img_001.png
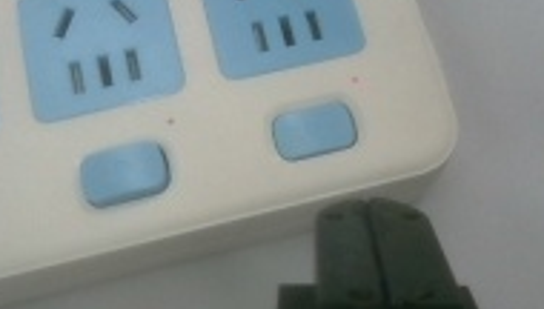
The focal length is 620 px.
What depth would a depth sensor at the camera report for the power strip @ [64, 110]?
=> Maybe 0.141 meters.
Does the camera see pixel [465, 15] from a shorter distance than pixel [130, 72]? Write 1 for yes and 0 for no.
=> 0
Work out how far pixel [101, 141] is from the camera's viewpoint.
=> Estimated at 0.138 meters.
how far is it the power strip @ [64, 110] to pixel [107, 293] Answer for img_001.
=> Somewhere around 0.048 meters.
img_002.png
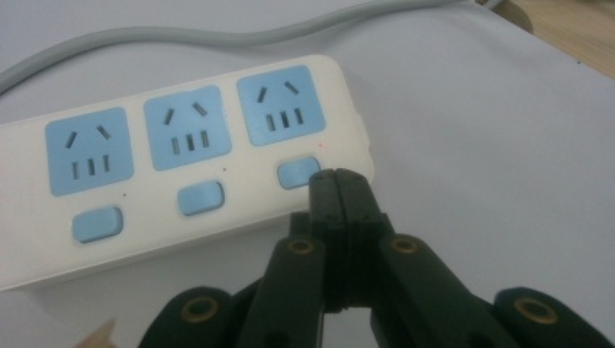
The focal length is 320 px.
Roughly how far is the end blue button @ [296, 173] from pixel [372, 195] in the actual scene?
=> About 0.050 meters.
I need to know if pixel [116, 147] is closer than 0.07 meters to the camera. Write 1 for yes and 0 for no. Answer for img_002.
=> 0
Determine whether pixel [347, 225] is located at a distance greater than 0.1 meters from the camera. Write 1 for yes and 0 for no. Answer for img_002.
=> 0
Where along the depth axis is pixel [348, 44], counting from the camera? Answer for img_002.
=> Approximately 0.186 meters.
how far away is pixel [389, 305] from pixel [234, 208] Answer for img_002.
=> Estimated: 0.080 meters.
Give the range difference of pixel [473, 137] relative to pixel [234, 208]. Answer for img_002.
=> 0.045 meters behind.
